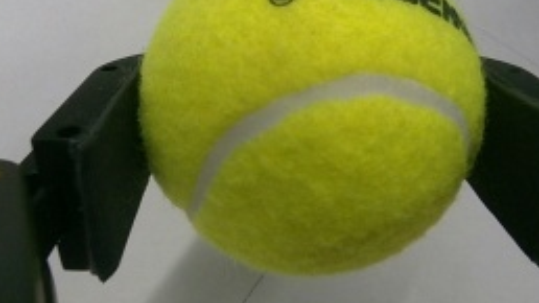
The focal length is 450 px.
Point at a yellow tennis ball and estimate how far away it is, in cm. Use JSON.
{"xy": [314, 82], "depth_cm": 7.0}
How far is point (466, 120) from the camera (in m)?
0.080
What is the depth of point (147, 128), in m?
0.090
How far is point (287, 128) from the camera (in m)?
0.071
